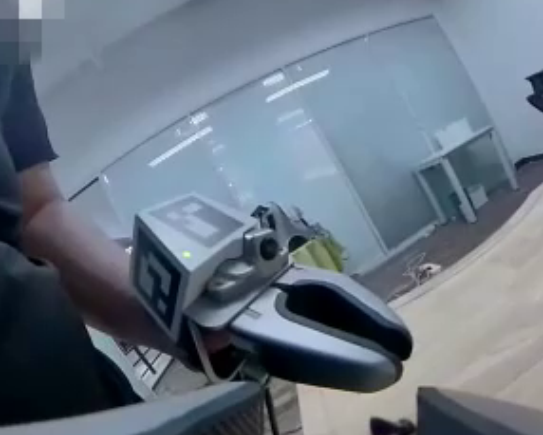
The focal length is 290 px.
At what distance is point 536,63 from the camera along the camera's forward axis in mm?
2239

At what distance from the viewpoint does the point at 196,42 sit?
10.522ft

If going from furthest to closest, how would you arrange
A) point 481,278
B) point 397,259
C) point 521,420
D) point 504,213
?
point 397,259 → point 504,213 → point 481,278 → point 521,420

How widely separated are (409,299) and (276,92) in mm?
3240

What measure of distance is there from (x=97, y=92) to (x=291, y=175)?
100.08 inches

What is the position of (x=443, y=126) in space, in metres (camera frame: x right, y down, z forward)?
(2.183, -1.251, 3.237)

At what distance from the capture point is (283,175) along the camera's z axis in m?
3.24

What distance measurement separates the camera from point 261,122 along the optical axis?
10.666 feet

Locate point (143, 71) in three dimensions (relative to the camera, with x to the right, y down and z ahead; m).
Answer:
(-1.546, -1.711, 3.208)

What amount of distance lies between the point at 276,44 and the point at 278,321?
3715mm

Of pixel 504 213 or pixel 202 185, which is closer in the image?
pixel 504 213

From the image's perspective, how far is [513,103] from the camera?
9.127 ft

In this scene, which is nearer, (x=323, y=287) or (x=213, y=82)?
(x=323, y=287)

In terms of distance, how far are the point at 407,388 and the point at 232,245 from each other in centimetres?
24.5

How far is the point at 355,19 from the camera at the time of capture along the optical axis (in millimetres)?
3227

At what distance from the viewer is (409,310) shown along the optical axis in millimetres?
405

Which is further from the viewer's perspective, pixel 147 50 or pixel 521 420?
pixel 147 50

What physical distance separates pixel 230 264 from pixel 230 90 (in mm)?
3389

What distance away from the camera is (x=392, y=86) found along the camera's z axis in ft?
10.68

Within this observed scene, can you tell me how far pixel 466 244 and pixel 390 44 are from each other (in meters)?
2.75

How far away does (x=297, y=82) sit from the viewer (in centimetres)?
325.3

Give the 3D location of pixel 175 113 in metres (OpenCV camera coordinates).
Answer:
(-1.099, -1.174, 3.205)

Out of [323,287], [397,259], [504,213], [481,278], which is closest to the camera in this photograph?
[323,287]
